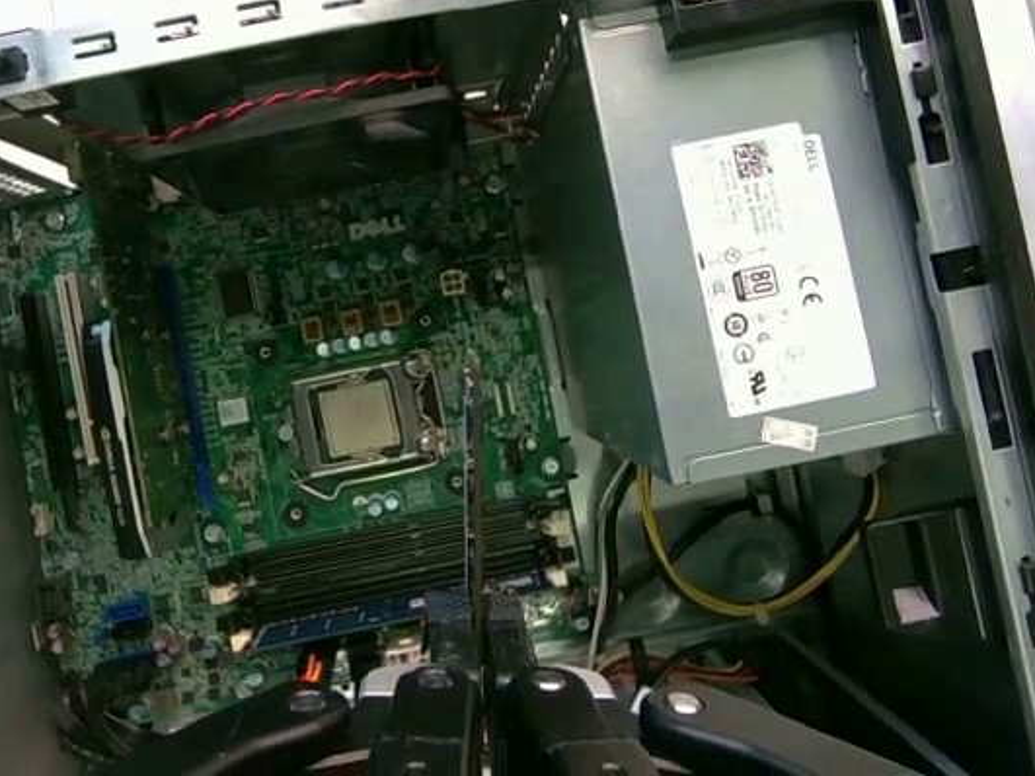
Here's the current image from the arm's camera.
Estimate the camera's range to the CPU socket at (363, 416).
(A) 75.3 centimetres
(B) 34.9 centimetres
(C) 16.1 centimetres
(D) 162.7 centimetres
(B) 34.9 centimetres
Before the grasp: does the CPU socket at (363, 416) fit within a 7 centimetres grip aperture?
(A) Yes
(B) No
(A) Yes
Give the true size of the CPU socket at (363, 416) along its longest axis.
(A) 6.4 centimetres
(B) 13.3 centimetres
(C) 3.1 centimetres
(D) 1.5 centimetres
(A) 6.4 centimetres
